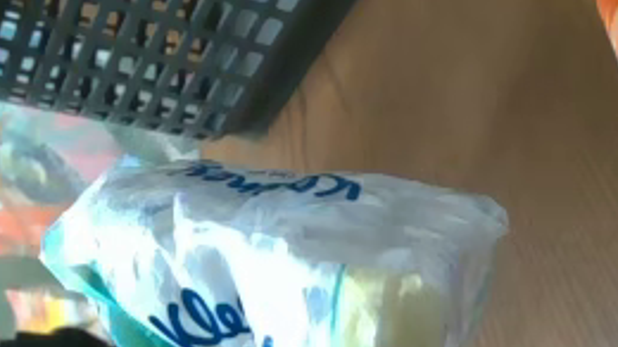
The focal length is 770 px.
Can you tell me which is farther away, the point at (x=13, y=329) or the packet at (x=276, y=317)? the point at (x=13, y=329)
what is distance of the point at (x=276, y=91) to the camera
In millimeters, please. 687 mm
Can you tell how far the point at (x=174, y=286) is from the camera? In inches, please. 4.4 in
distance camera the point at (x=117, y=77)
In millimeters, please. 646 mm
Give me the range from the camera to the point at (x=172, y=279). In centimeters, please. 11.1 cm
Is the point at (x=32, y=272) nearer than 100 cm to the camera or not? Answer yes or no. no
